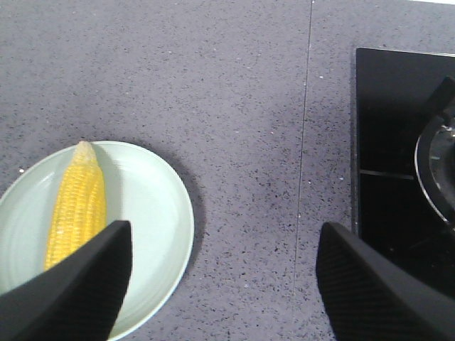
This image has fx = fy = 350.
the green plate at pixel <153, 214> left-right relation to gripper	left
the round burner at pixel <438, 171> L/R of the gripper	right
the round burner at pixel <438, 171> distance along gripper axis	9.1 inches
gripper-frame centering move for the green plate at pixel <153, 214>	2.8 inches left, then 4.4 inches down
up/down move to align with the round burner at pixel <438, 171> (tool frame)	2.9 inches down
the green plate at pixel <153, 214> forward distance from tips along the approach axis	8.3 inches
